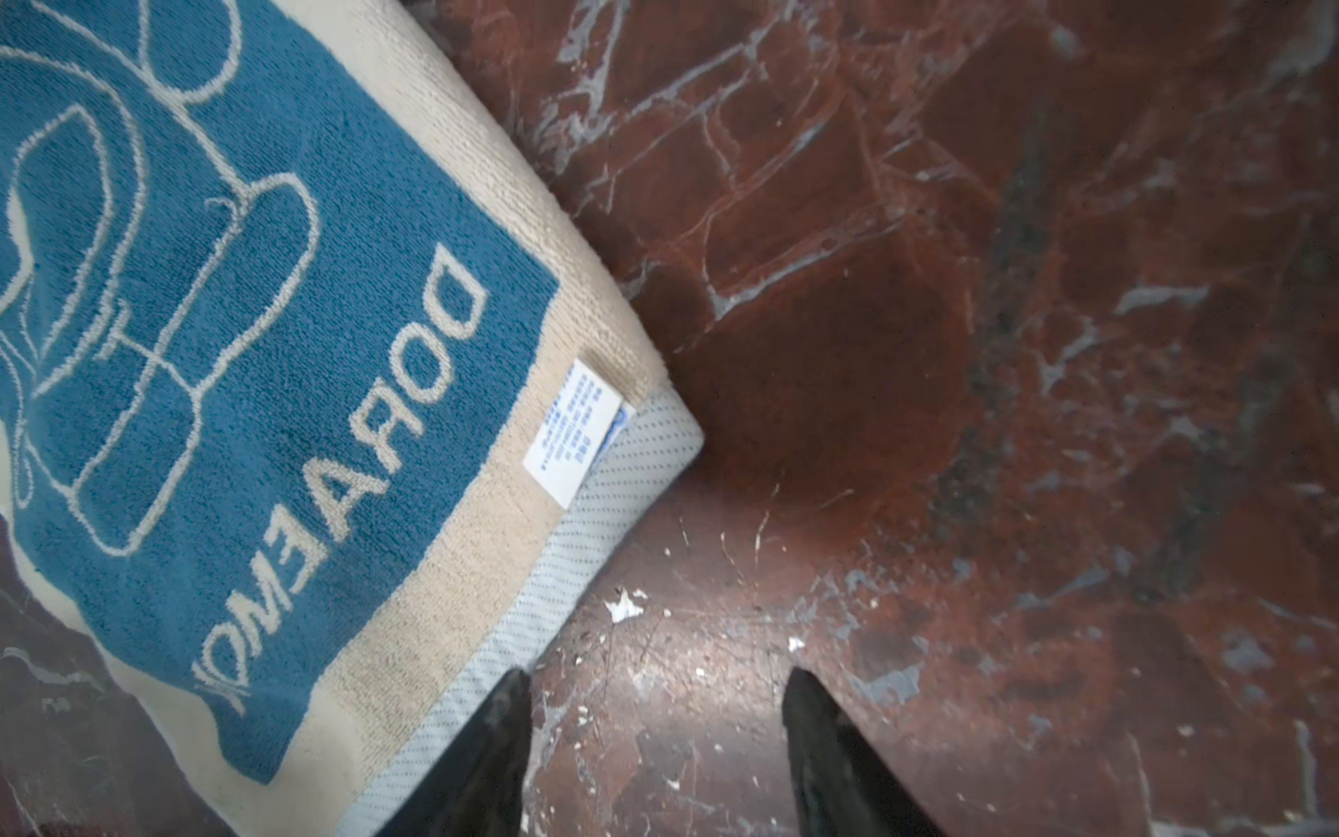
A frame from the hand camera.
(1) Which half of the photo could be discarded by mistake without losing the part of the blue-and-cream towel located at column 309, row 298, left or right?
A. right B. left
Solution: A.
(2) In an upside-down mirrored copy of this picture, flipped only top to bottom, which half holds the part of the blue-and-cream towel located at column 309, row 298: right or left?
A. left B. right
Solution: A.
